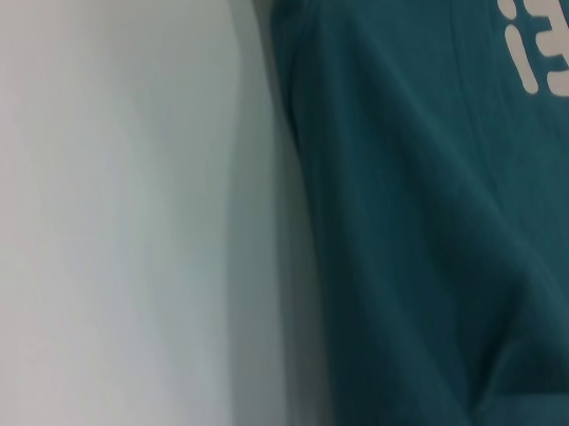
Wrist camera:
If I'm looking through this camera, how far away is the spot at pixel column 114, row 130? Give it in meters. 0.193 meters
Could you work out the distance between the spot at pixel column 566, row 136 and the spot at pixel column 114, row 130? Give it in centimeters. 21.8 centimeters
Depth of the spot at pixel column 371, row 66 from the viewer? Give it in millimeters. 228 millimeters
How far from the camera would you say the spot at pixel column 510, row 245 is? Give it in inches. 9.3 inches
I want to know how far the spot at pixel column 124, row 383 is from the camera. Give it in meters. 0.176 meters
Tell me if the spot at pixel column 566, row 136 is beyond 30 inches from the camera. No
